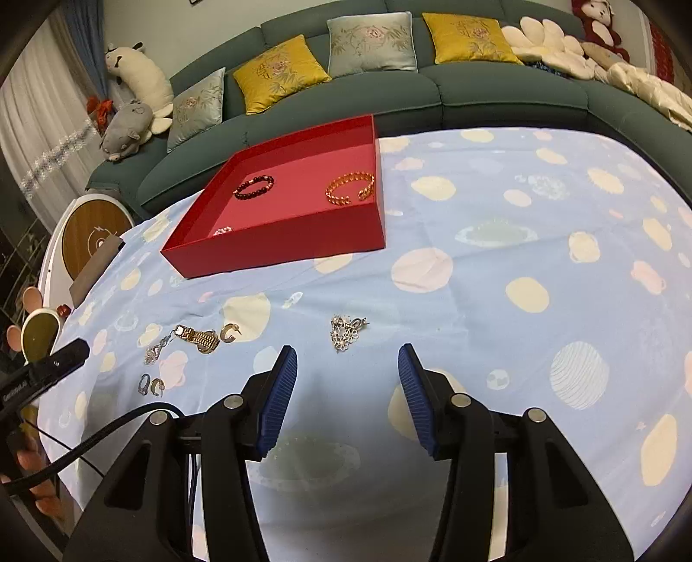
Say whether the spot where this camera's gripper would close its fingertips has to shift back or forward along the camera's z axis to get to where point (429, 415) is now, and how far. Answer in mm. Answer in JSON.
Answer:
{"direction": "back", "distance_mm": 56}

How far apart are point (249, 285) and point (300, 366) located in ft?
0.339

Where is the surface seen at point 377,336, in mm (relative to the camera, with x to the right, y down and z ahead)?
(21, 37, 173)

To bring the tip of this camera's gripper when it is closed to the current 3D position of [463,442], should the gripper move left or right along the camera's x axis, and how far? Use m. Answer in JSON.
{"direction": "right", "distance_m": 0.031}

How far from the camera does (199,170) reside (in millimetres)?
894

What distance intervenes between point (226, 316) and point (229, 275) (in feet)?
0.181

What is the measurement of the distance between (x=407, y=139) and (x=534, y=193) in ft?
0.684

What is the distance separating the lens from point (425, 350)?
157 millimetres

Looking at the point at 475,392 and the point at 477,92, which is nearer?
the point at 475,392

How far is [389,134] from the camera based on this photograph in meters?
0.819

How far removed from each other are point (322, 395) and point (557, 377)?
0.150m

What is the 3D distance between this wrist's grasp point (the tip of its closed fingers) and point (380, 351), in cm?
4.3

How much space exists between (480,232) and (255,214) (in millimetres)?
265

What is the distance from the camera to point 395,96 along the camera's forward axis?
71.7 centimetres

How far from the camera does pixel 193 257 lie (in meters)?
0.247

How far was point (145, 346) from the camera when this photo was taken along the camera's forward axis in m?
0.231

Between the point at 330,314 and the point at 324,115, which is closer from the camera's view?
the point at 330,314

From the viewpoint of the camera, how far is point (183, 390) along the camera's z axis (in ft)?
0.600

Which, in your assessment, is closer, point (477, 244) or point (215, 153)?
point (477, 244)

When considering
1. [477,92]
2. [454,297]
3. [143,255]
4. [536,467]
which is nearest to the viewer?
[536,467]

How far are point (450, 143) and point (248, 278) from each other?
1.028ft

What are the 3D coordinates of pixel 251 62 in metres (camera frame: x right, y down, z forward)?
(-0.492, -1.131, 0.964)

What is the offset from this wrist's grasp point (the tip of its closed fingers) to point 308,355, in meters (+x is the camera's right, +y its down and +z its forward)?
(-0.027, 0.015, 0.049)

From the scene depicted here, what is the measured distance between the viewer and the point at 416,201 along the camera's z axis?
0.251 metres

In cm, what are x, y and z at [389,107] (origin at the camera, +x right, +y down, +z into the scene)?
(14.3, -56.5, 73.1)

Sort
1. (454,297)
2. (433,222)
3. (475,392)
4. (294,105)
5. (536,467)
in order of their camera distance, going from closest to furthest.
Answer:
1. (536,467)
2. (475,392)
3. (454,297)
4. (433,222)
5. (294,105)

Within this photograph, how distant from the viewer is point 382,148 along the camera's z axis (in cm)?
34.8
